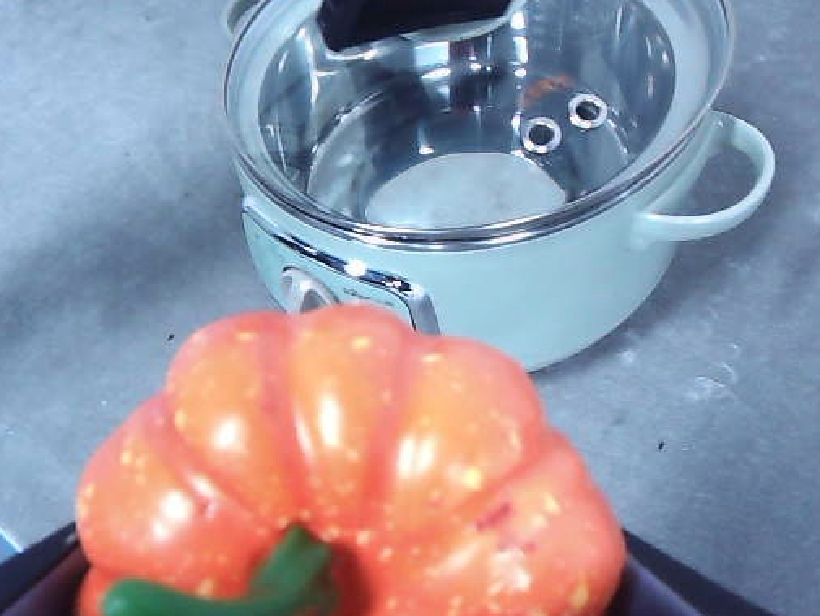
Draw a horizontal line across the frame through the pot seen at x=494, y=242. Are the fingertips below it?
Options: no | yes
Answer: yes
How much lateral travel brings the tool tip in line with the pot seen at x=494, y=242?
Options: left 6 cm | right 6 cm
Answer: right 6 cm
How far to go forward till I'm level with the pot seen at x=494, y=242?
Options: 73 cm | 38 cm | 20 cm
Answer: 20 cm
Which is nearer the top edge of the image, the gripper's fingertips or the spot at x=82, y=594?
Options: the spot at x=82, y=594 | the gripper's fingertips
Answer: the gripper's fingertips
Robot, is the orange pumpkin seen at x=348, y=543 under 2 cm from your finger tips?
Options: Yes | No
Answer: No
